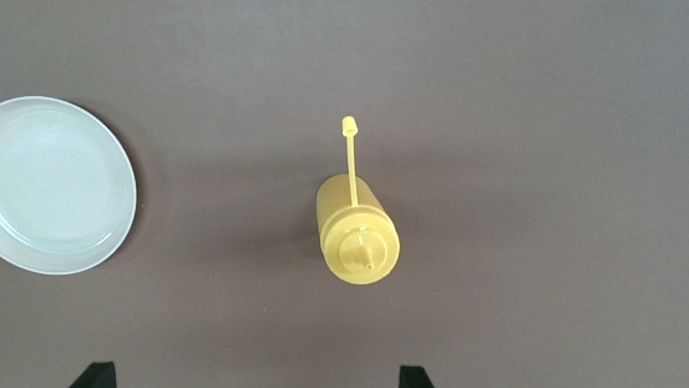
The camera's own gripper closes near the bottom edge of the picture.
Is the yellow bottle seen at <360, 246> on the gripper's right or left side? right
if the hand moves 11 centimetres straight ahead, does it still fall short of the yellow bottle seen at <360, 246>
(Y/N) Y.
